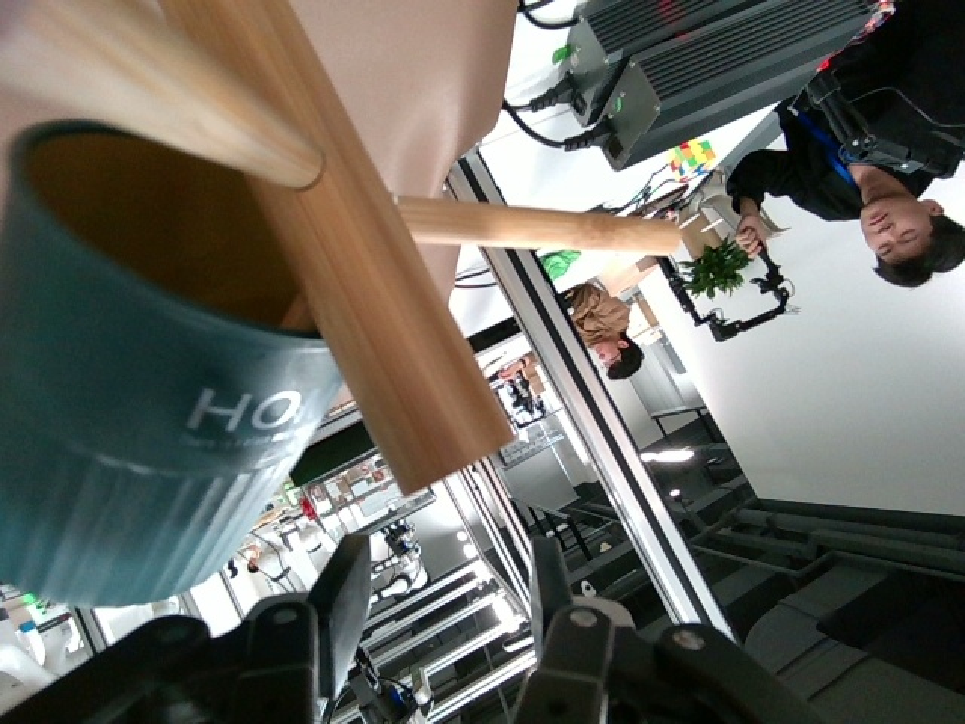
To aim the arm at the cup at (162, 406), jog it 5cm left and 6cm up.
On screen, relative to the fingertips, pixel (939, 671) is lower.
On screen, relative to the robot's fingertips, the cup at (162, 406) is higher.
